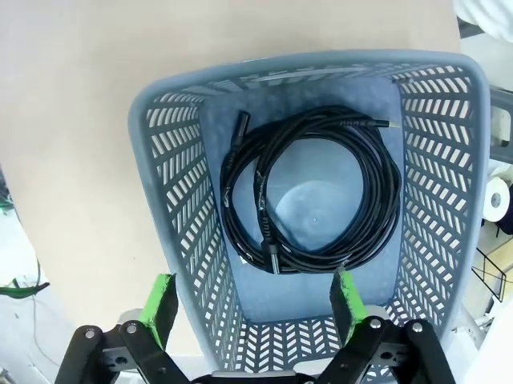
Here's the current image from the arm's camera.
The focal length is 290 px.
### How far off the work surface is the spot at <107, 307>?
~0.0 cm

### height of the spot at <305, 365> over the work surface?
~7.5 cm

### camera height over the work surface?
~27.8 cm

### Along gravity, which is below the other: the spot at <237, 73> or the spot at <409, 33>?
the spot at <409, 33>

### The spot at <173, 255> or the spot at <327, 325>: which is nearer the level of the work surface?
the spot at <327, 325>

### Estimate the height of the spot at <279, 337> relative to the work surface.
~3.0 cm

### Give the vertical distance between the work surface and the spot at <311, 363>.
~7.4 cm

